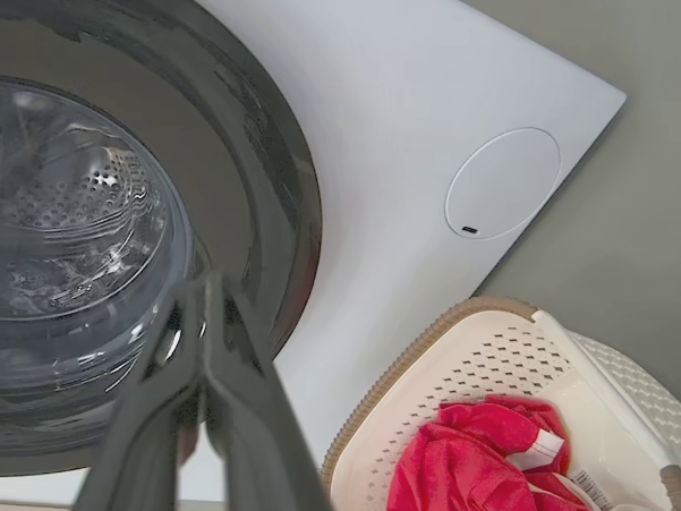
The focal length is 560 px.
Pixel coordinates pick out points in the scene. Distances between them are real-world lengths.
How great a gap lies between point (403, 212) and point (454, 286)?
0.399 feet

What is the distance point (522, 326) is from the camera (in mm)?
498

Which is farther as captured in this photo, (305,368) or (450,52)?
(305,368)

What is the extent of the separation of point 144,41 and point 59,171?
0.515 ft

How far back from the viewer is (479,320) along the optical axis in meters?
0.485

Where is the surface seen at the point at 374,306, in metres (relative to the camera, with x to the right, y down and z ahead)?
(0.031, 0.051, 0.588)

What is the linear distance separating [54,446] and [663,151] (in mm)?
623

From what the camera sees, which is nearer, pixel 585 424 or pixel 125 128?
pixel 125 128

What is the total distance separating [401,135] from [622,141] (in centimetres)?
22.7

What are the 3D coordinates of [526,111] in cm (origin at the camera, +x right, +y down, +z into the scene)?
(14.8, -11.9, 50.8)

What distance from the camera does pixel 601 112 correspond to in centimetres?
54.3

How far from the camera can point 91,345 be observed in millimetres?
518

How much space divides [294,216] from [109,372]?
0.798 feet

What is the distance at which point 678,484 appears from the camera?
33.9 centimetres

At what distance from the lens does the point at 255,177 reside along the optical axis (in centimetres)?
42.1

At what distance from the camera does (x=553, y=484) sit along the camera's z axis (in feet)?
1.691

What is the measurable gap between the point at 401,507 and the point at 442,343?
178 mm

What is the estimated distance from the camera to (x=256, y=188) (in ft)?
1.400

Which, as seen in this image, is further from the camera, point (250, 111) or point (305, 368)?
point (305, 368)

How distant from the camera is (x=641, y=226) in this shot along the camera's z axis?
550mm

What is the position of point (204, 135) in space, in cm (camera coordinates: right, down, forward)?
(-9.5, -8.6, 38.9)
